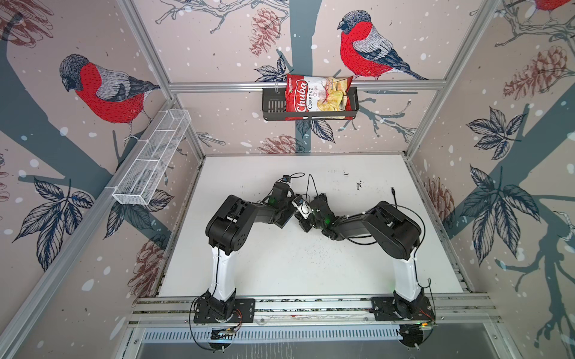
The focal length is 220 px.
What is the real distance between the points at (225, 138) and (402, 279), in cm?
104.9
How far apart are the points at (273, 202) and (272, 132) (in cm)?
49.3
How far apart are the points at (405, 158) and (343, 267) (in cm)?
77.1
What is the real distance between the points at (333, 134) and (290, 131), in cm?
24.0
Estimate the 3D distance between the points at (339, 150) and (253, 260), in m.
0.768
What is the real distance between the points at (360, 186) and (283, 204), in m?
0.437
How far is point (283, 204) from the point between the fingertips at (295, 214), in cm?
11.8
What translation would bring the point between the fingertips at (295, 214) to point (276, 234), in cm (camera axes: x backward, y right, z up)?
4.9, -8.1, -7.5
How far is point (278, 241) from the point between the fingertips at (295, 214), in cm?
14.0
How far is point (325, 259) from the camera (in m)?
0.864
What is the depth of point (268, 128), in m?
1.172
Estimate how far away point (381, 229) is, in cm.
53.9
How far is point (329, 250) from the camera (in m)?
0.888
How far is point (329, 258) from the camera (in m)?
0.865
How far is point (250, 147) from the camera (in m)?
1.264
